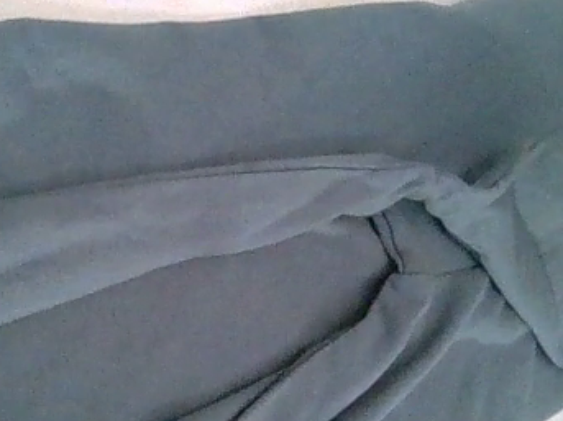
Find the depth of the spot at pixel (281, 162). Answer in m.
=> 0.24 metres
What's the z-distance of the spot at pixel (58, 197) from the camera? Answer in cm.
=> 19 centimetres
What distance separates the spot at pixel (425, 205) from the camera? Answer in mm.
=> 295 millimetres
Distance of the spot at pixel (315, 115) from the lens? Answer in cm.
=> 27 centimetres
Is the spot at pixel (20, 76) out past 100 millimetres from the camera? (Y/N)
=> Y
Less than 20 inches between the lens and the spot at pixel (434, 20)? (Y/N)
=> Y
